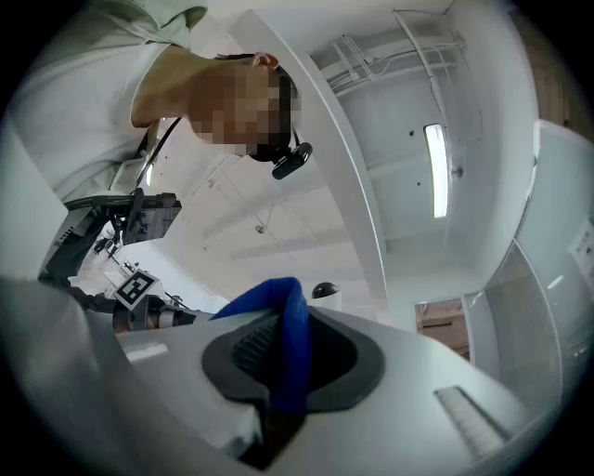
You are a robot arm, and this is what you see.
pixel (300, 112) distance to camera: 66.5 centimeters
